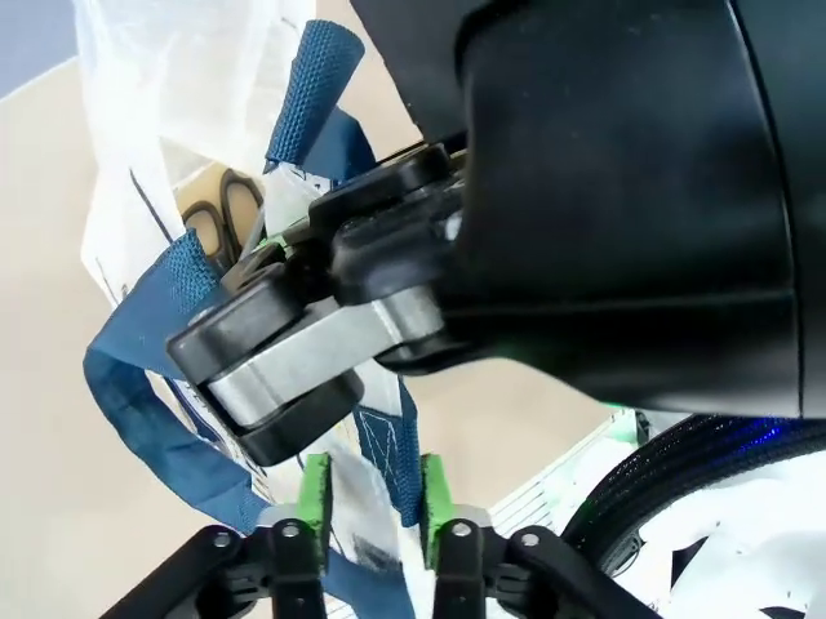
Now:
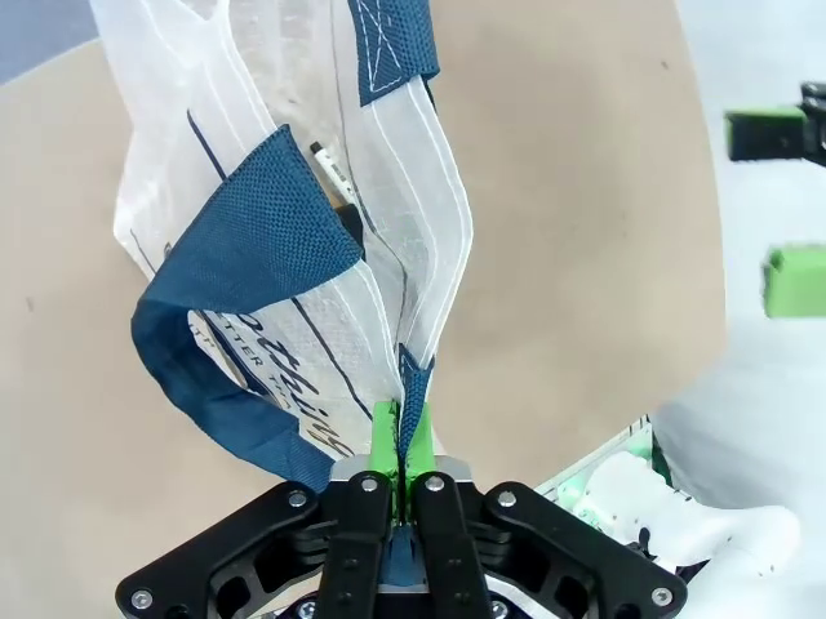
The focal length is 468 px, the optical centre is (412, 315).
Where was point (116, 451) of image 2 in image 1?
[119, 455]
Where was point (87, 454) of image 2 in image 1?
[91, 461]
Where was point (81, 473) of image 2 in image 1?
[89, 480]
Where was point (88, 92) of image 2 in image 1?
[32, 104]
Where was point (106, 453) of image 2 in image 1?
[109, 457]
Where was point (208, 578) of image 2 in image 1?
on the gripper
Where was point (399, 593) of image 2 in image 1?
on the gripper
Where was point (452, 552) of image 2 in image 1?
on the gripper
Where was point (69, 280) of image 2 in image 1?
[44, 296]
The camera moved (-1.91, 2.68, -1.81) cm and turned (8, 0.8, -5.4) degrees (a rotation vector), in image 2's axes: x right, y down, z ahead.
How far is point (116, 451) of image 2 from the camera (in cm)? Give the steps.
In image 1: (119, 455)
Lens distortion: too large to triangulate
Estimated depth ≈ 34.9 cm
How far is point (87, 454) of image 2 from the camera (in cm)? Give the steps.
In image 1: (91, 461)
Lens distortion: too large to triangulate
Estimated depth ≈ 33.7 cm
